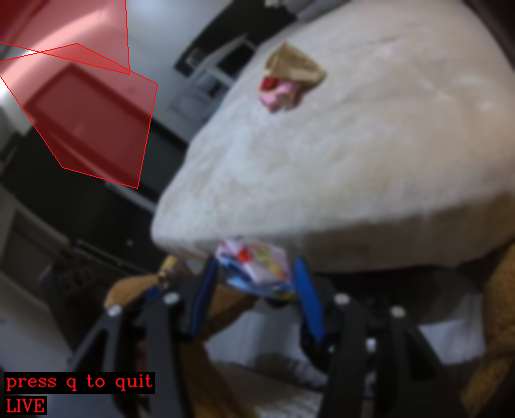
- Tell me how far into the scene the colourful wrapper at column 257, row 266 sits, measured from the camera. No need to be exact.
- About 12 centimeters
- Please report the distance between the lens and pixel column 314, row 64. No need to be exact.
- About 23 centimeters
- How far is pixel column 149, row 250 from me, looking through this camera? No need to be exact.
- About 126 centimeters
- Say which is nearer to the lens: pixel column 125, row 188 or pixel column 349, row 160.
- Pixel column 349, row 160
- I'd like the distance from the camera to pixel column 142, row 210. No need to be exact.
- About 125 centimeters
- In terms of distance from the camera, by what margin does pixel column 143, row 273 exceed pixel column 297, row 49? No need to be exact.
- About 95 centimeters
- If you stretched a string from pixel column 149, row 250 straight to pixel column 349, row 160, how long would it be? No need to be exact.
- About 141 centimeters
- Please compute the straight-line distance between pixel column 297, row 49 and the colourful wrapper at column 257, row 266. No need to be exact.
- About 31 centimeters
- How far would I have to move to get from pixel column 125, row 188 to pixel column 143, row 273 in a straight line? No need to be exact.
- About 68 centimeters
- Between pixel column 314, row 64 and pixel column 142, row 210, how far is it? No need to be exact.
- About 137 centimeters
